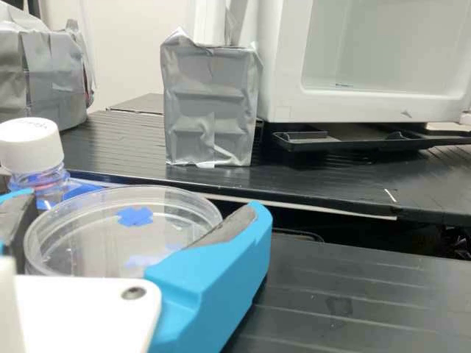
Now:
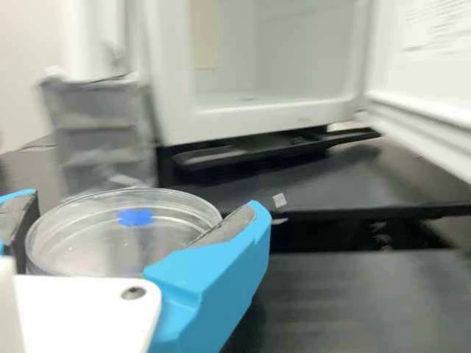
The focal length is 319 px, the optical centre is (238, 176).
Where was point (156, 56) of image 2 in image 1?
[273, 27]
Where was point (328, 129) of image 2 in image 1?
[429, 128]
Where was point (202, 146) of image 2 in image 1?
[295, 129]
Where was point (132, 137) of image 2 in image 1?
[239, 109]
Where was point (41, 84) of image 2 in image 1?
[164, 43]
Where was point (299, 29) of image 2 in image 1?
[404, 16]
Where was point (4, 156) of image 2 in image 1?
[92, 114]
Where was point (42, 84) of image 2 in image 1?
[165, 43]
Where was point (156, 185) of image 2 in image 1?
[250, 163]
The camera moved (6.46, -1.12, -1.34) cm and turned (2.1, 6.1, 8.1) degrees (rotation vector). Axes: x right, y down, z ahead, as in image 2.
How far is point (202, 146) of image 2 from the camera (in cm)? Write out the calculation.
In image 1: (295, 129)
Lens distortion: small
Without the rotation = (295, 129) rotated by (-2.1, -6.1, -8.1) degrees = (254, 136)
Shift in x = 254 − 202 = 52 px
Pixels from centre = 254 − 238 = 16 px
Depth = (focal length × move right − pixels from centre × move ahead) ÷ shift = (319 × 6.46 − 16 × (-1.34)) ÷ 52 = (2060.74 − (-21.44)) ÷ 52 = 2082.18 ÷ 52 = 40.0 cm
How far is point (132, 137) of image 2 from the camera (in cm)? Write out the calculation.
In image 1: (239, 109)
Lens distortion: small
Without the rotation = (239, 109) rotated by (-2.1, -6.1, -8.1) degrees = (196, 124)
Shift in x = 196 − 132 = 64 px
Pixels from centre = 196 − 238 = -42 px
Depth = (focal length × move right − pixels from centre × move ahead) ÷ shift = (319 × 6.46 − (-42) × (-1.34)) ÷ 64 = (2060.74 − 56.28) ÷ 64 = 2004.46 ÷ 64 = 31.3 cm
